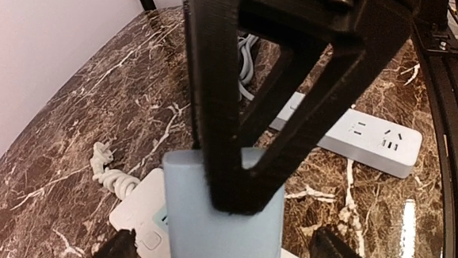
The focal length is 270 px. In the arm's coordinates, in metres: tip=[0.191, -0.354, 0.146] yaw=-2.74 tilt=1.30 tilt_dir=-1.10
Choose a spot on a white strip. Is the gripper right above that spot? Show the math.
White strip: at (370, 139)
Where the gripper would land: (227, 244)
Offset right in the image ≈ 0.115 m
Offset up in the image ≈ 0.117 m
Image right, in the arm's axes = (cos(yaw), sin(yaw)) = (cos(-2.74), sin(-2.74)) = (-0.920, -0.391)
Image up, in the arm's axes = (-sin(yaw), cos(yaw)) = (0.391, -0.920)
Move = offset right × image right + offset up × image up = 0.115 × (-0.920, -0.391) + 0.117 × (0.391, -0.920) = (-0.060, -0.153) m
Target = tip + move = (0.191, -0.354) + (-0.060, -0.153) = (0.131, -0.507) m
Length of the move = √((-0.060)² + (-0.153)²) = 0.164 m
Lined up (within 0.02 m)? 0.164 ≥ 0.02, so no
